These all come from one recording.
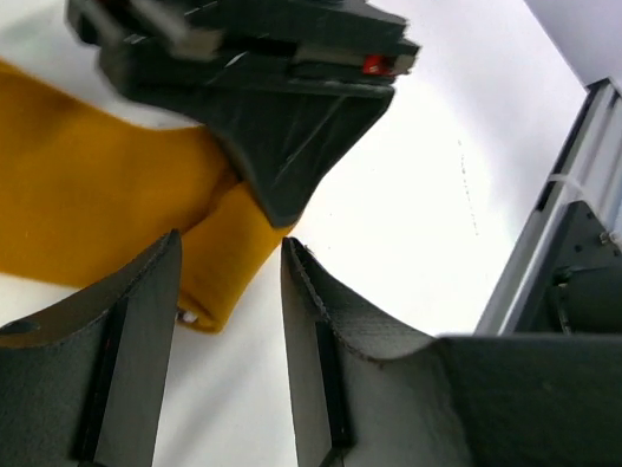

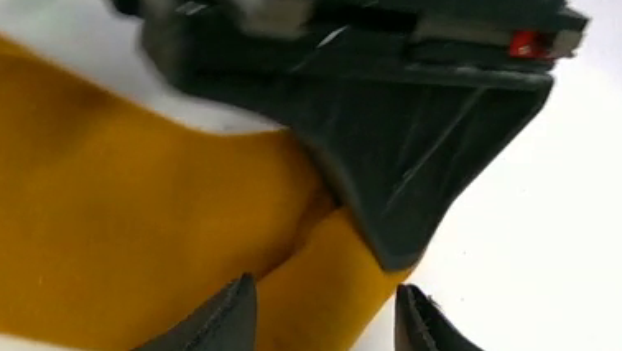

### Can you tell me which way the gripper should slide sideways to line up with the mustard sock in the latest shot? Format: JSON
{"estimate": "left"}

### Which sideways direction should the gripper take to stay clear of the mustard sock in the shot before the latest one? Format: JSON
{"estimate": "right"}

